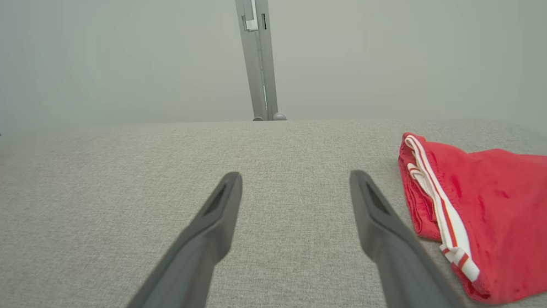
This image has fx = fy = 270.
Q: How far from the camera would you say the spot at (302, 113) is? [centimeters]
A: Approx. 75.3cm.
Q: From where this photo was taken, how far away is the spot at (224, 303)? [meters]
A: Approx. 0.196m.
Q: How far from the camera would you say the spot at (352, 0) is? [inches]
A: Approx. 23.3in.
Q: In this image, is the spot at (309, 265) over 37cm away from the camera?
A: Nope.
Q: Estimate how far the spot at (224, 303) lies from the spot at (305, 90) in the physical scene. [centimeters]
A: Approx. 60.0cm.
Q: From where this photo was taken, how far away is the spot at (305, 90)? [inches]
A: Approx. 28.2in.
